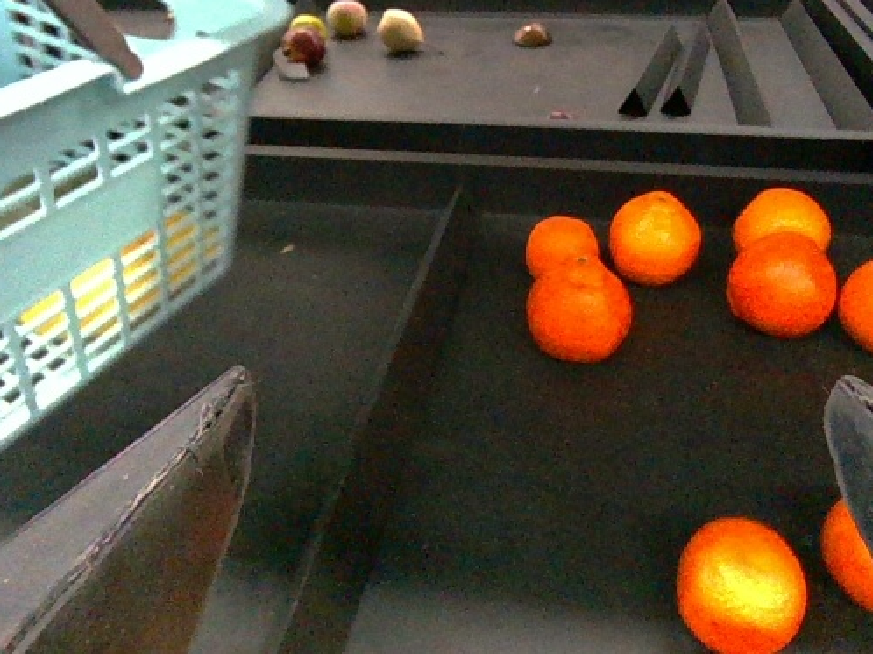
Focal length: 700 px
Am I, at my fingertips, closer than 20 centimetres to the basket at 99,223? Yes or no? no
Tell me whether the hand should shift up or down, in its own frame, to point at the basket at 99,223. down
